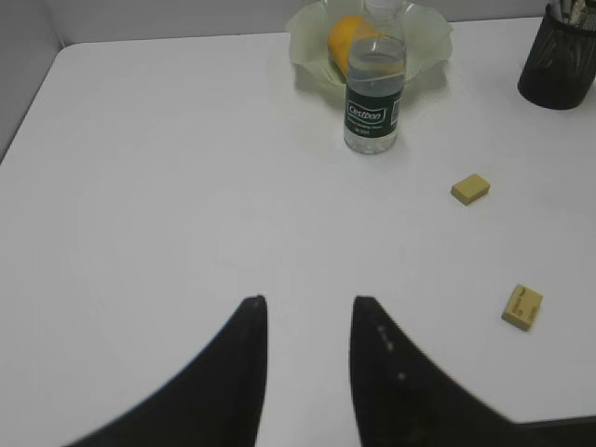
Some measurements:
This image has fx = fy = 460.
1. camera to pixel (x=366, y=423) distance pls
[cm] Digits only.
9.9
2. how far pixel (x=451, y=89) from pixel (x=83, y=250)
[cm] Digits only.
46.3
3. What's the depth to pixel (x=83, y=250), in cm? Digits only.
42.8
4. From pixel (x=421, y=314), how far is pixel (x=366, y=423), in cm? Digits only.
29.4
